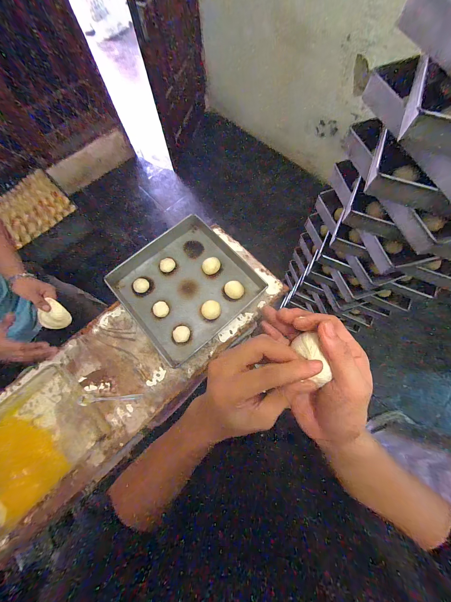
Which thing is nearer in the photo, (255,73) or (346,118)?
(346,118)

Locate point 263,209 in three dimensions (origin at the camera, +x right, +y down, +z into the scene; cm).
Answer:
(33.9, -81.0, 196.9)

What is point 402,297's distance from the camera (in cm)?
84.0

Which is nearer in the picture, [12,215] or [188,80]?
[12,215]

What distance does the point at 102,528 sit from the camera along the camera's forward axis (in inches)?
23.12

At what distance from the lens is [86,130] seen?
169.3 centimetres

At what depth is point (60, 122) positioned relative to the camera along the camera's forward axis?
1.548 meters

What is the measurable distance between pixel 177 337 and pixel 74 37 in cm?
208.6

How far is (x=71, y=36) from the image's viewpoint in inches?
55.22

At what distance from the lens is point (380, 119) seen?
1.753 feet

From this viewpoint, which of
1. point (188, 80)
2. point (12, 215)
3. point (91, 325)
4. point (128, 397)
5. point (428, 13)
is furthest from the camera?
point (188, 80)

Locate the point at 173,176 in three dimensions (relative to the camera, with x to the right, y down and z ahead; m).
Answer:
(-0.481, -1.141, 2.038)

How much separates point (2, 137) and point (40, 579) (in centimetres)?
197.1

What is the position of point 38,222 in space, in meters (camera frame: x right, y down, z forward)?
(-1.250, -0.523, 1.477)

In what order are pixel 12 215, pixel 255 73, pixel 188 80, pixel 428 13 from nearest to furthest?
1. pixel 428 13
2. pixel 12 215
3. pixel 188 80
4. pixel 255 73

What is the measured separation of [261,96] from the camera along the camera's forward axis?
1.894 meters

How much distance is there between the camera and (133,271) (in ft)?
2.718

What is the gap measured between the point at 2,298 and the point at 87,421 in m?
0.440

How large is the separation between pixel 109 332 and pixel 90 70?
6.467ft

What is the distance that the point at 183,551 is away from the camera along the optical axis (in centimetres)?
58.7

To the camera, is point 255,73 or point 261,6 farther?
point 255,73

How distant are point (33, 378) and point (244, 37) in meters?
2.537

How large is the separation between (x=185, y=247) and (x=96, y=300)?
453 millimetres
